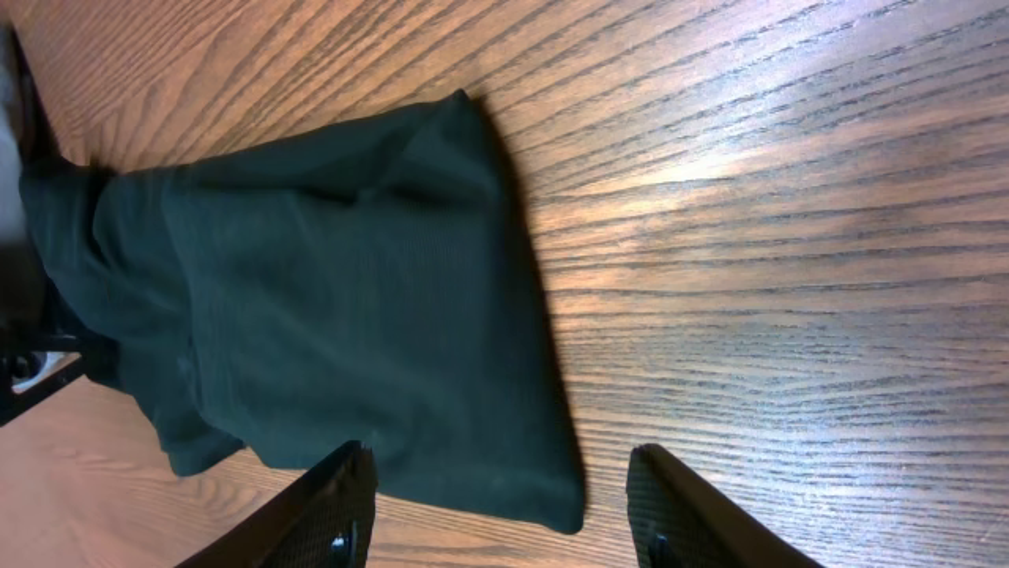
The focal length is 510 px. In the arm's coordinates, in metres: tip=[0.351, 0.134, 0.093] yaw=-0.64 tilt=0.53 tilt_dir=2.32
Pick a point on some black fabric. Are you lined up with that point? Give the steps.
Black fabric: pixel (300, 270)
Going straight down, the gripper lands at: (649, 298)
Error right in the image ≈ -0.149 m
Error up in the image ≈ -0.007 m, ignoring height (the point only appears above the landing spot because of the viewpoint)
Image right, in the arm's axes = (cos(yaw), sin(yaw)) = (cos(-0.64), sin(-0.64)) = (0.802, -0.597)
Image up, in the arm's axes = (-sin(yaw), cos(yaw)) = (0.597, 0.802)
Move = error right · image right + error up · image up = -0.149 · (0.802, -0.597) + (-0.007) · (0.597, 0.802) = (-0.124, 0.083) m
New position = tip + move = (0.351, 0.134) + (-0.124, 0.083) = (0.227, 0.217) m
Distance to move = √((-0.124)² + 0.083²) = 0.149 m
Lined up (within 0.02 m)? 0.149 ≥ 0.02, so no
